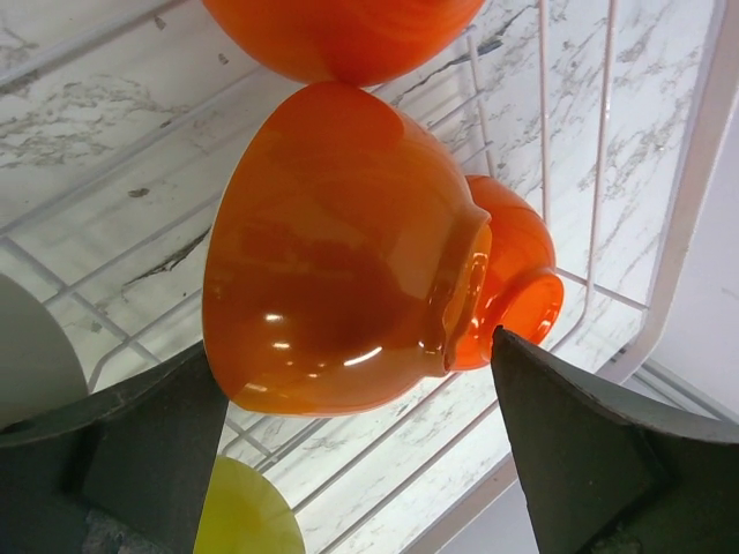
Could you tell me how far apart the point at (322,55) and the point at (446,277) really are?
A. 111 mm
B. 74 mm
B.
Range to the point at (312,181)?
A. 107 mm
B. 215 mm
A.
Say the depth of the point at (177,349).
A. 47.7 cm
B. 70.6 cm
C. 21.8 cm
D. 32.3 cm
C.
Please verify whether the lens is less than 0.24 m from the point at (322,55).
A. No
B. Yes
B.
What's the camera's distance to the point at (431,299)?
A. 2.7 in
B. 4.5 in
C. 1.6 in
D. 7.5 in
B.
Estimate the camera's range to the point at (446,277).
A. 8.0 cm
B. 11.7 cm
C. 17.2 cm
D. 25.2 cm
B.
